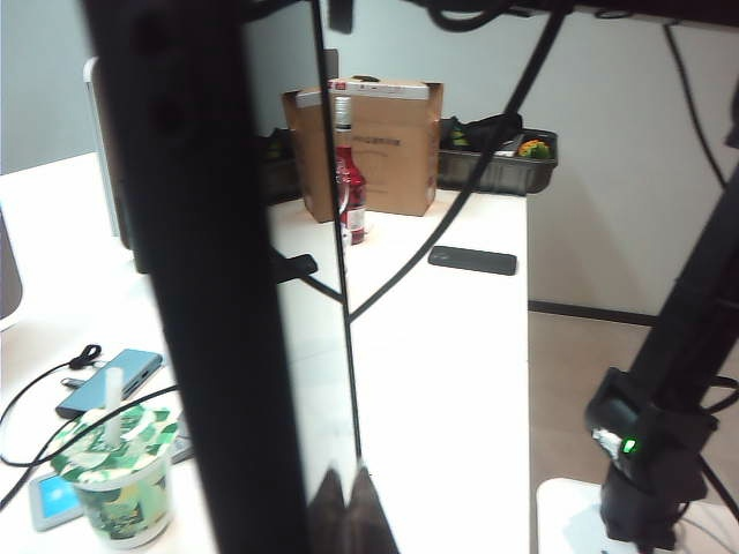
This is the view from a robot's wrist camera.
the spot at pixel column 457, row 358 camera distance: 2.3ft
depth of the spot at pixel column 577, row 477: 4.8ft
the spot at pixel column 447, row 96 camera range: 6.4ft
